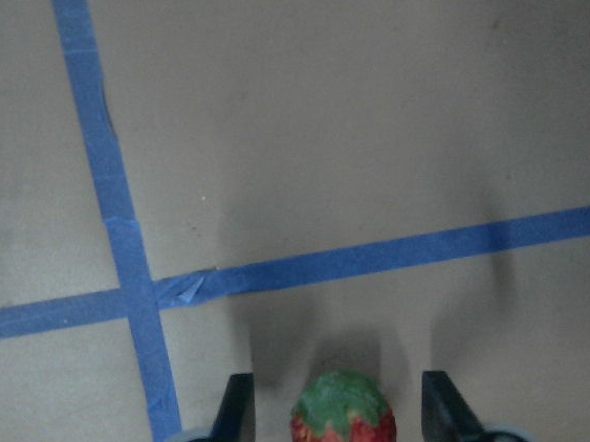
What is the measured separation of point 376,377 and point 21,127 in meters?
0.139

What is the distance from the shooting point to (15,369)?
158mm

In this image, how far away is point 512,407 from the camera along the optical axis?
0.562 ft

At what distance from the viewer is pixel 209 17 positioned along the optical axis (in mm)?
145

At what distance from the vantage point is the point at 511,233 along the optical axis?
0.161m

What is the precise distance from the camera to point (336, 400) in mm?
144

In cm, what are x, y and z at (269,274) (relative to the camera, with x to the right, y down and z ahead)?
(-0.8, 1.8, 15.8)

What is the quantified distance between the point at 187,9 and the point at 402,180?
8.4 centimetres

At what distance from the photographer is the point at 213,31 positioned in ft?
0.479

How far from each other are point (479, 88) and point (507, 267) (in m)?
0.060

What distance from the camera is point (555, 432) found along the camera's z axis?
0.174 meters

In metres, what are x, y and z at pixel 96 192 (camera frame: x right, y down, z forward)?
(-0.061, -0.009, 0.151)

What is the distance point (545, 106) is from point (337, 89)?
0.220 ft

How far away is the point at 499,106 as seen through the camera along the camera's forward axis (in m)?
0.154

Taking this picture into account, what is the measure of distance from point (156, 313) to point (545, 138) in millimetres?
138

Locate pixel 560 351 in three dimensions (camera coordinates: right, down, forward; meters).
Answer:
(0.093, 0.046, 0.169)

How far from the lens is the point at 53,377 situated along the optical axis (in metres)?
0.159

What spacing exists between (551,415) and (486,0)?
0.144 metres
